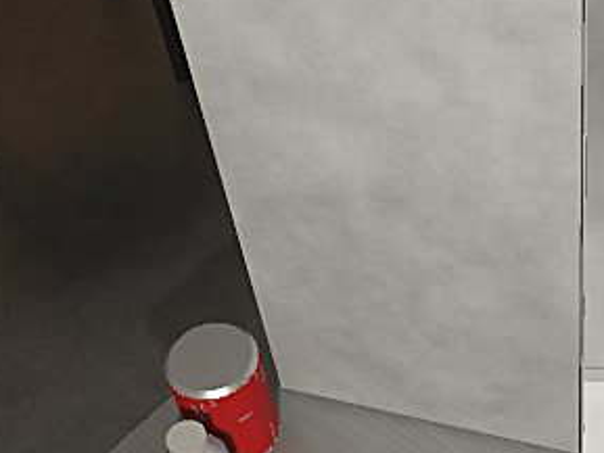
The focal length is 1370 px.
Relative to the camera, the can near (224, 389) sits at a depth of 1063 mm.
Pixel (224, 303) appears at a camera distance of 2136 mm.
The can near (224, 389) lies at a distance from pixel (339, 264) of about 138 mm.
The distance between the lens and pixel (339, 264) is 1018 mm.
A string stretched from pixel (224, 303) to pixel (191, 385) would measure 1067 mm.
Pixel (494, 337) and pixel (352, 351) sit about 136 mm from each other.
The distance between the lens and pixel (567, 343) is 988 mm.
Pixel (456, 28) lies at a distance from pixel (567, 343) of about 296 mm.
